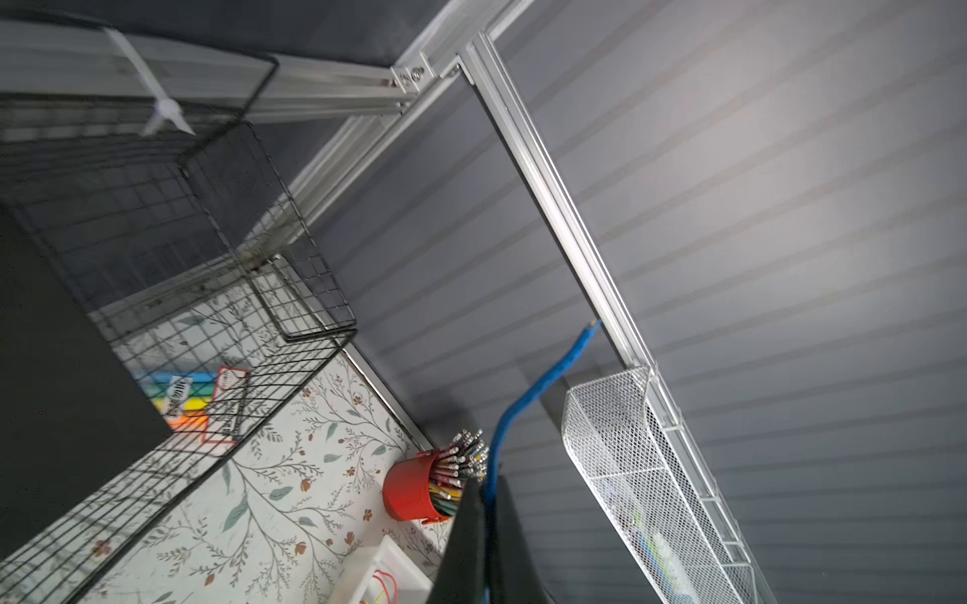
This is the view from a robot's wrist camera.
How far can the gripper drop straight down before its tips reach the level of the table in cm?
48.7

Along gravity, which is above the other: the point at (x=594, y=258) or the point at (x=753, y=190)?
point at (x=753, y=190)

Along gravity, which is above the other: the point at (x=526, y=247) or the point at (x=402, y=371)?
point at (x=526, y=247)

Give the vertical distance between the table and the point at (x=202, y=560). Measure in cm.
0.0

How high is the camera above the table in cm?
55.5

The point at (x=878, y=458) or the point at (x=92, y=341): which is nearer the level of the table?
point at (x=92, y=341)

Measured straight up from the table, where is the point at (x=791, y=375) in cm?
60.2

